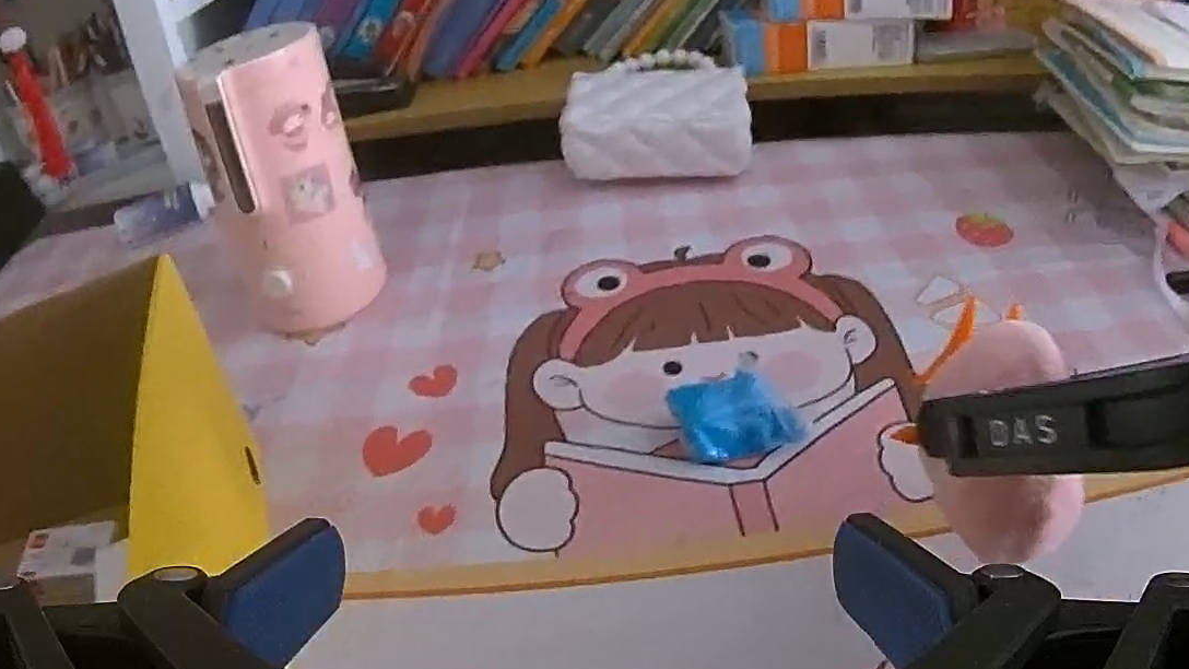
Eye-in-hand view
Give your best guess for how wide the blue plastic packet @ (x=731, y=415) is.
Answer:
About 44 millimetres.
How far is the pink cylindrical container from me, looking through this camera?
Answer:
About 363 millimetres.
